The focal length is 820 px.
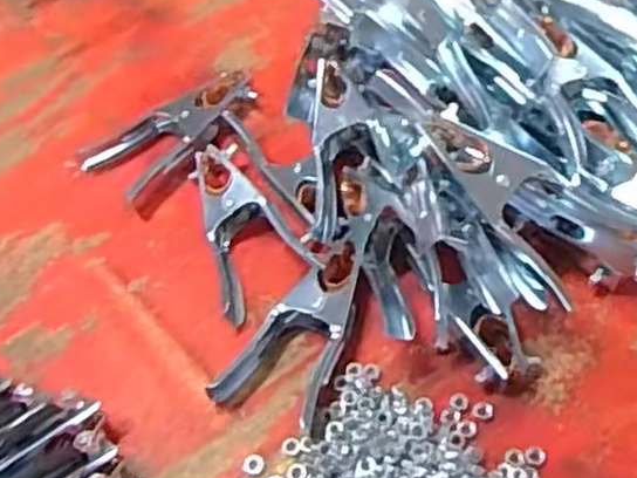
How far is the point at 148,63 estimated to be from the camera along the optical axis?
81.3 centimetres

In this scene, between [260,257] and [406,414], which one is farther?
[260,257]

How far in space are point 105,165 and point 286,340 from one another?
24.6cm

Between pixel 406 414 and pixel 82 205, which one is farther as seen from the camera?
pixel 82 205

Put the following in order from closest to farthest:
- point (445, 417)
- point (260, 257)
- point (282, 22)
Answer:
1. point (445, 417)
2. point (260, 257)
3. point (282, 22)

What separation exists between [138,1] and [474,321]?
1.692 feet

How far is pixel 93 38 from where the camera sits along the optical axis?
84.3 centimetres

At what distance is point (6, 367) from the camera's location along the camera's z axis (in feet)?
1.984

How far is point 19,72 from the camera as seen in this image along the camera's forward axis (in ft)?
2.703

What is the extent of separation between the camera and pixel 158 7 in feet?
2.829

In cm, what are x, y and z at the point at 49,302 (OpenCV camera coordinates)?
(-21.1, 5.0, 65.7)

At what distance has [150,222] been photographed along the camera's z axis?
0.693 meters

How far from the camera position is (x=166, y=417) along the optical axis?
1.916 ft

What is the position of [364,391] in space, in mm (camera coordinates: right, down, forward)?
(32, 107, 575)

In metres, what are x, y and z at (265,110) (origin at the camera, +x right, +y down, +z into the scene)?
(-0.049, -0.118, 0.756)

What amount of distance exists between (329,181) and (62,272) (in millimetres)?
229

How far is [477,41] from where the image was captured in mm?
663

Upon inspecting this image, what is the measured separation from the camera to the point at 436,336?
1.965 feet

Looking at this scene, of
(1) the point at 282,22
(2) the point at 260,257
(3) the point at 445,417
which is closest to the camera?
(3) the point at 445,417

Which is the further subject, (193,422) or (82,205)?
(82,205)

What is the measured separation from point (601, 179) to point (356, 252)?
0.628 ft

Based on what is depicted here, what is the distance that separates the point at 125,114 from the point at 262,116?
0.439 feet

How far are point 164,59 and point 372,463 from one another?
46.7 cm
